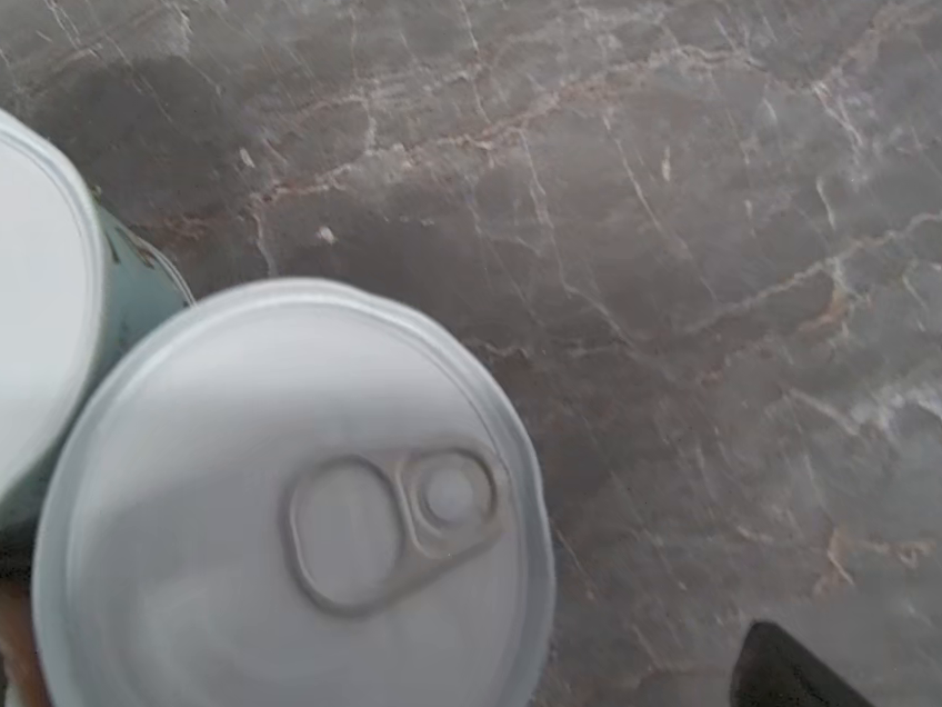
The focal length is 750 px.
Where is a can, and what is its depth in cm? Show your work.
Position in the image: (292, 568)
Edge pixels: (48, 496), (541, 668)
Span in the image = √((541 − 48)² + (668 − 496)²) = 522 px
Physical span ≈ 7.4 cm
Distance = focal length × physical span ÷ span in the image = 750 × 7.4 ÷ 522 = 10.6 cm
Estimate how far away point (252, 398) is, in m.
0.115
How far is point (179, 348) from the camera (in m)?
0.117
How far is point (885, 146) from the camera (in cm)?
18.2
